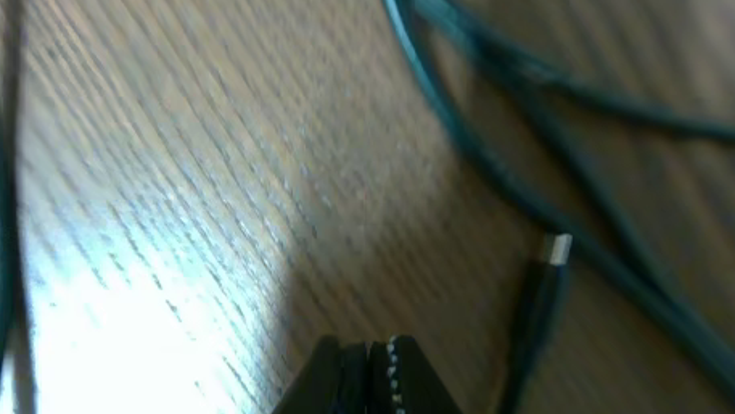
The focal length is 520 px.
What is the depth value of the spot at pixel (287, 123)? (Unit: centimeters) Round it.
12 cm.

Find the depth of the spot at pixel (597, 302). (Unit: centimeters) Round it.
13 cm.

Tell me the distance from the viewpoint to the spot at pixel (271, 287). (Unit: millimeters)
121 mm.

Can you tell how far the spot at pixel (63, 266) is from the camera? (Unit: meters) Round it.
0.12 m.

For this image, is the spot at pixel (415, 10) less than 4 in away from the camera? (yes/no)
No.

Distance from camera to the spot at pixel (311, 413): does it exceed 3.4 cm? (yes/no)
Yes.

